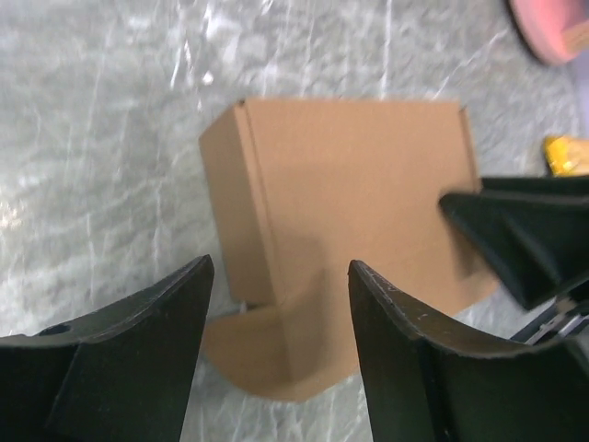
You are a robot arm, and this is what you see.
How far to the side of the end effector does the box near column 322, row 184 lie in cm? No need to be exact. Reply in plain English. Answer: My estimate is 2 cm right.
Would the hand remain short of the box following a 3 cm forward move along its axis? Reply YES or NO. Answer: YES
